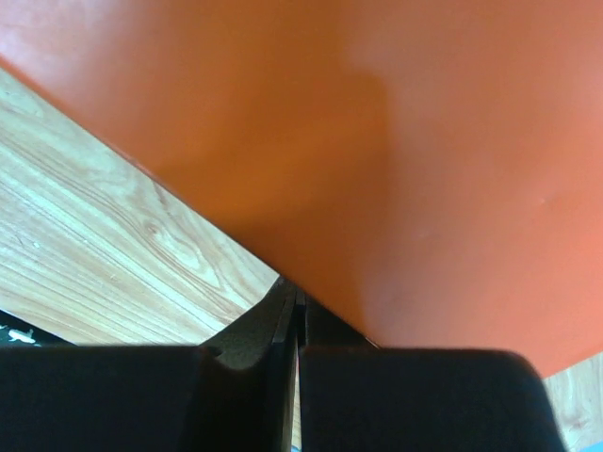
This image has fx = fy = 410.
greater camera distance (the point at (182, 283), the point at (3, 83))	the point at (182, 283)
distance between the point at (361, 367) and the point at (544, 433)	14 millimeters
the point at (287, 339) range from camera	85 millimeters
the point at (285, 321) camera range	93 millimeters
distance from the point at (287, 339) to the point at (82, 180)	98 millimeters
